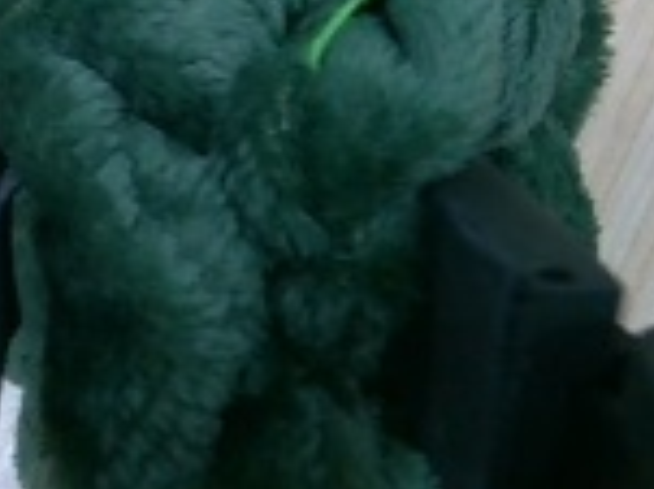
- Tell me how far it is between the spot at pixel [508, 218] and the toy at [257, 127].
- 2.2 cm
- Need depth of the toy at [257, 127] from the camera.
- 8.3 cm
- How long would a straight line from the spot at pixel [526, 473] to the spot at pixel [296, 460] be?
- 1.8 cm
- Depth of the spot at pixel [630, 352] from the viewer?
- 7.7 cm
- Could you tell me how far apart the spot at pixel [630, 352] and the spot at pixel [249, 114] really are?
- 3.4 cm
- Looking at this photo, what's the depth of the spot at pixel [288, 19]?
- 8.7 cm
- Does the spot at pixel [526, 473] lie beyond 6 cm of the camera? Return a boolean.
- True
